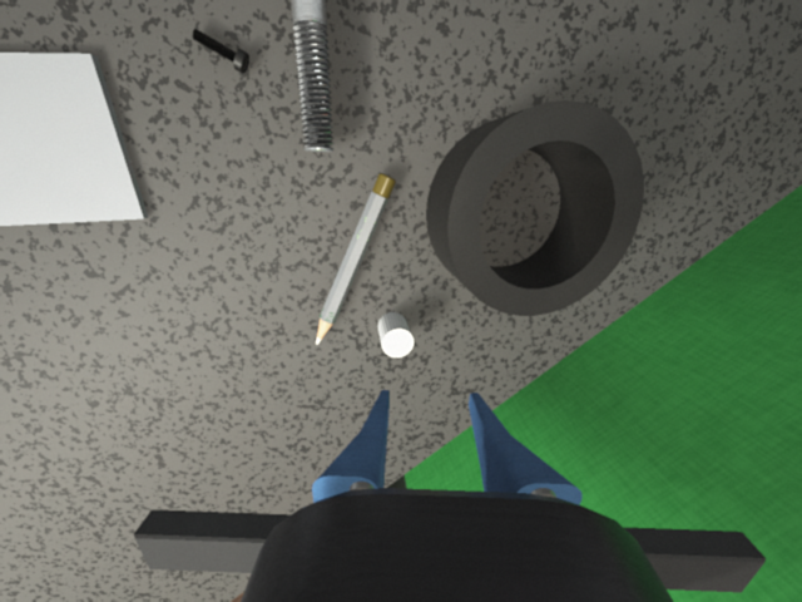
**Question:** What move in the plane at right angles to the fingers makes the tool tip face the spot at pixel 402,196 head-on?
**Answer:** Left by 1.2 centimetres and up by 5.9 centimetres

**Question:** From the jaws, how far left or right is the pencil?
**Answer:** Left by 4.0 centimetres

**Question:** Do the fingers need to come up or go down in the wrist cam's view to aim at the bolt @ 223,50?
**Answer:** Up

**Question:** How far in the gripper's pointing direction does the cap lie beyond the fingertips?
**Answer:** 8.5 centimetres

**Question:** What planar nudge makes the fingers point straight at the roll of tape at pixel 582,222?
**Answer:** Right by 9.8 centimetres and up by 4.4 centimetres

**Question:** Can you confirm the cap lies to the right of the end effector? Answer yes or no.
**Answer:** No

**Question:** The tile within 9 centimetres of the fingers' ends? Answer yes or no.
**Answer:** No

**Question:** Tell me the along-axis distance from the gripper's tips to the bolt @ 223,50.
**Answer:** 9.4 centimetres

